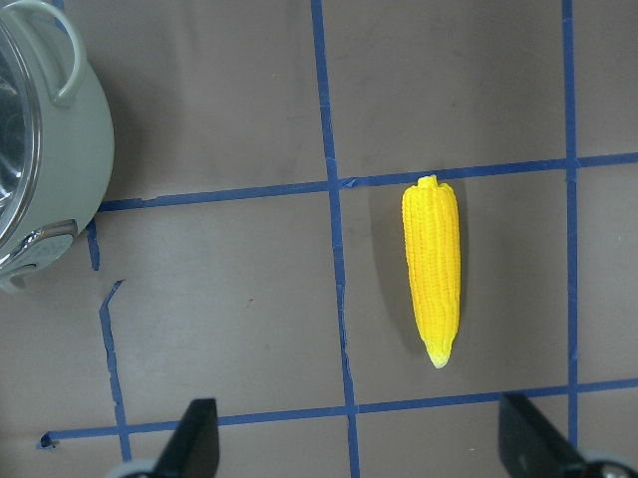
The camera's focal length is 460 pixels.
If the whole corn cob gets towed away from the middle of the image, which side goes last, left or right?
A. left
B. right

A.

Where would the pot at (85, 149) land, bottom or top, once the image is given a quarter-turn clockwise?
A. bottom
B. top

B.

